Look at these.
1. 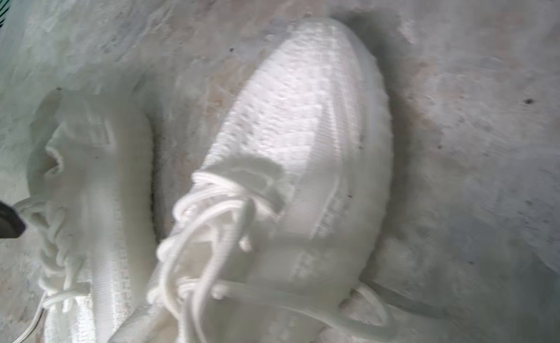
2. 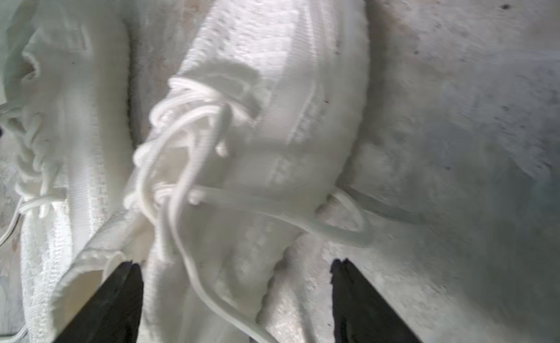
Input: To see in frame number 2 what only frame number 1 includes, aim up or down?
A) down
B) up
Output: B
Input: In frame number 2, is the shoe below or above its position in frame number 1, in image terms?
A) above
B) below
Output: A
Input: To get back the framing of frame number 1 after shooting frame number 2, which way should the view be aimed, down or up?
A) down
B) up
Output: B
